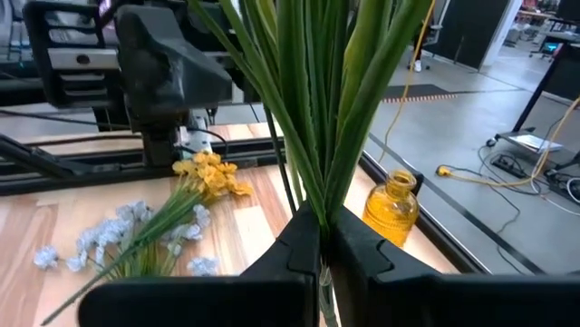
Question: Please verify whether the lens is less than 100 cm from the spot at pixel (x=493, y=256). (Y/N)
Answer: N.

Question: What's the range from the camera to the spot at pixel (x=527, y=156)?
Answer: Roughly 256 cm.

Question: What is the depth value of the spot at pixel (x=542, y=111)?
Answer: Roughly 332 cm.

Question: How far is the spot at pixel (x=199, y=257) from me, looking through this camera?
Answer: Roughly 37 cm.

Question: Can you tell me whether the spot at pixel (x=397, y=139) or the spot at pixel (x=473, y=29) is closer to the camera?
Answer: The spot at pixel (x=397, y=139).

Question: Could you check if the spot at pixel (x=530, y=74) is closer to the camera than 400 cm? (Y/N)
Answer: N.

